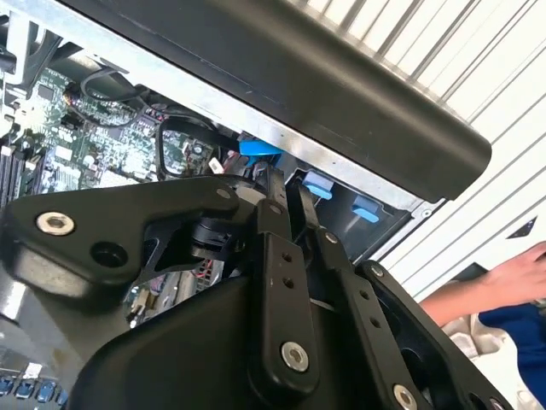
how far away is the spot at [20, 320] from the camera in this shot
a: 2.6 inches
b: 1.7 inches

a

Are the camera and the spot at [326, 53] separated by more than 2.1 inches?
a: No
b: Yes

b

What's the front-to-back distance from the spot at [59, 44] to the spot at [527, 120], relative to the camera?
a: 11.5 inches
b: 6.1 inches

b

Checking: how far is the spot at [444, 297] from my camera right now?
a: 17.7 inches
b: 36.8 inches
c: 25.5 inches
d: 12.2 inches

c

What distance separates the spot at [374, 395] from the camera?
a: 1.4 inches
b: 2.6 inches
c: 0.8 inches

b

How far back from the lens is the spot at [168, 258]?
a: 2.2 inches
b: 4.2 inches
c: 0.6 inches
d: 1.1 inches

b

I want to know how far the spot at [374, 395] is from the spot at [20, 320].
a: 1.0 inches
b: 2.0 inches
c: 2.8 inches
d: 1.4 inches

c

